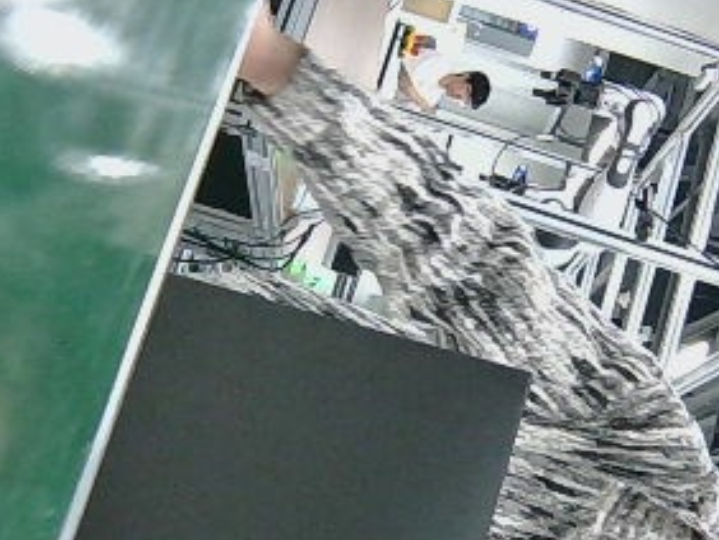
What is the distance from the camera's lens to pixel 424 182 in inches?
48.76

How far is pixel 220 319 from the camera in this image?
652mm

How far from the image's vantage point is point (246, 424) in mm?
633

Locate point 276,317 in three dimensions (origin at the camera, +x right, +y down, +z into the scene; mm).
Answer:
(-45, 26, 650)

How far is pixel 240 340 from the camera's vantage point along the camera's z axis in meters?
0.65

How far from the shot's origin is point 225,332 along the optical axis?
0.65m

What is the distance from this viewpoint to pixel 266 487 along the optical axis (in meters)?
0.62

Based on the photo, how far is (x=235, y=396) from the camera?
0.64m

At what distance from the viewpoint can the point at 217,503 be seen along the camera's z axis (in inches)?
24.52

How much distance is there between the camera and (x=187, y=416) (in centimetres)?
63.7
